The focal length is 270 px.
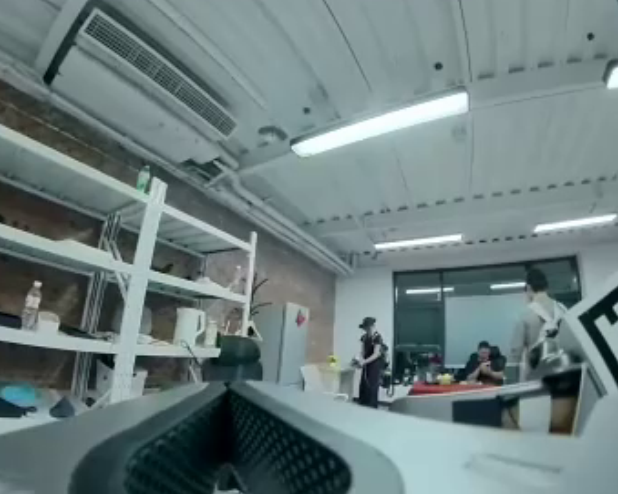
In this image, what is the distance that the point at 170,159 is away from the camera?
201.5 centimetres

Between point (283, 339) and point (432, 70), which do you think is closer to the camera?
point (432, 70)

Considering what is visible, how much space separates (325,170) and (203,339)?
6.544 feet

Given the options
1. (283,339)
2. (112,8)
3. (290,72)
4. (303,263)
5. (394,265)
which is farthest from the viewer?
(394,265)

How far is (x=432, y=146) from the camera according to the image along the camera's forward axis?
2476 mm

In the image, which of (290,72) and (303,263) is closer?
(290,72)

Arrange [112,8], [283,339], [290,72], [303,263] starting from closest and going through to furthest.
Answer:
[112,8]
[290,72]
[283,339]
[303,263]

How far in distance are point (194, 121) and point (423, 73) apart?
5.316ft

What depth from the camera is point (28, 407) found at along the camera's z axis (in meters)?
0.695

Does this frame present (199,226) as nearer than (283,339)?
Yes

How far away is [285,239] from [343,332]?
241.6 centimetres

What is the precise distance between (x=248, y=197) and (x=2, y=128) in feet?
6.753

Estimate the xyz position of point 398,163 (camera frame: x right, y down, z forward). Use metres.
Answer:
(0.889, -0.796, 2.710)

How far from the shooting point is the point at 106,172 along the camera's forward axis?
1600mm

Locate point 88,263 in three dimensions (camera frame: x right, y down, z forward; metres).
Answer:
(-1.009, 0.086, 1.000)

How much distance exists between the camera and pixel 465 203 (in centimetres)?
332.1

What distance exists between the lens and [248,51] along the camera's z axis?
1499mm

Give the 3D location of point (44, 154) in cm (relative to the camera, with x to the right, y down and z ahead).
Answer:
(-110.5, -42.0, 78.3)

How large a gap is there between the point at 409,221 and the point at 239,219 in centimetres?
207.8

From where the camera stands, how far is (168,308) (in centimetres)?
201.3

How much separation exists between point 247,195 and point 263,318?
1206 millimetres

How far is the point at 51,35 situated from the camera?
872mm

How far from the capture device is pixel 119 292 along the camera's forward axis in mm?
1607
